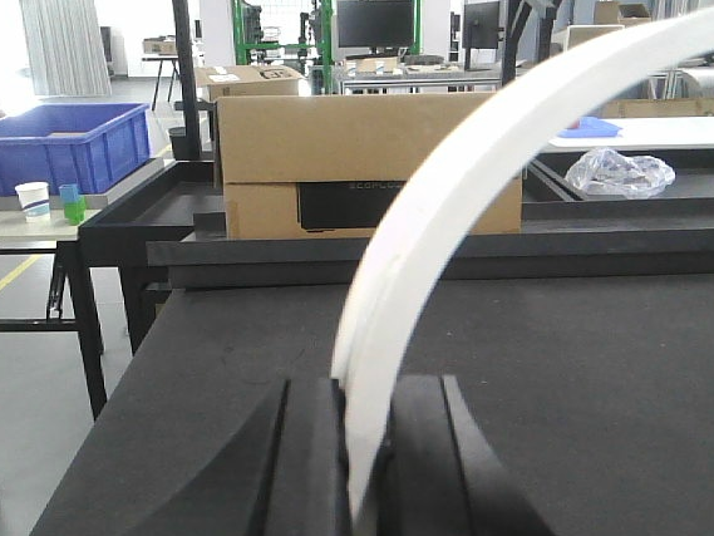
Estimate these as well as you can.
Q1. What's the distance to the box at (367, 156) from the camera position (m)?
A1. About 0.919 meters

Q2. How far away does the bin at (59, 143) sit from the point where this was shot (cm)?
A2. About 138.2 centimeters

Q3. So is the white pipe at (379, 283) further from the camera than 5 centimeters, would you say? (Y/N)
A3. Y

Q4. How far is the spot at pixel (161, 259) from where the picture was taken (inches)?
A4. About 36.4 inches

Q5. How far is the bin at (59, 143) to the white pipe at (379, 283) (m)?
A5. About 1.480 meters

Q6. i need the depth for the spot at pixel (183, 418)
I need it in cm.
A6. About 67.5 centimeters

